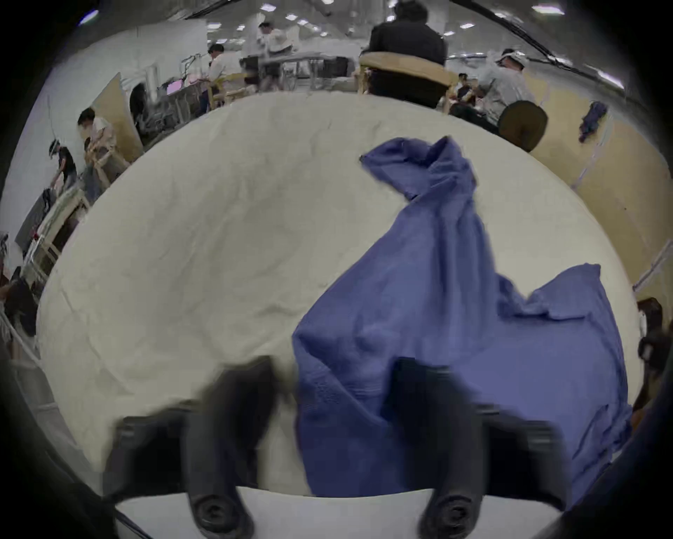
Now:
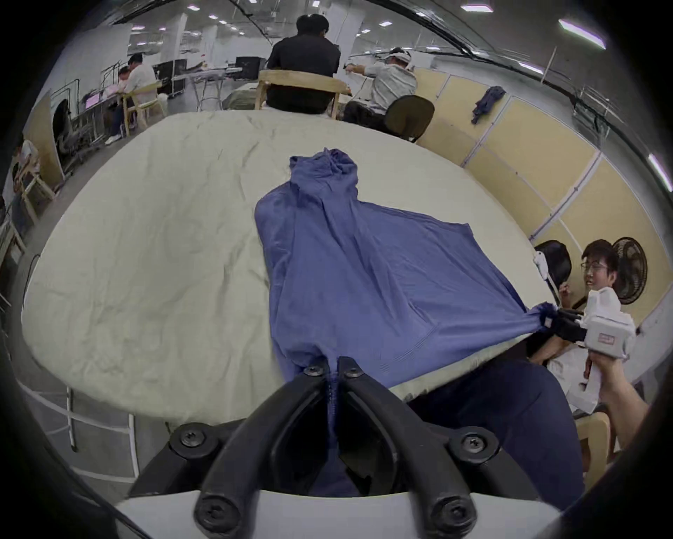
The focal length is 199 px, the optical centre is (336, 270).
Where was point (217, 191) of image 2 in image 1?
[331, 177]
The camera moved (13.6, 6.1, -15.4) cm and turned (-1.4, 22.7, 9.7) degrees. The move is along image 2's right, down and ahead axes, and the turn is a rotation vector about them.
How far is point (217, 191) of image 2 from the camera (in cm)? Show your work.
In image 1: (331, 177)
Lens distortion: too large to triangulate
Depth ≈ 32.3 cm
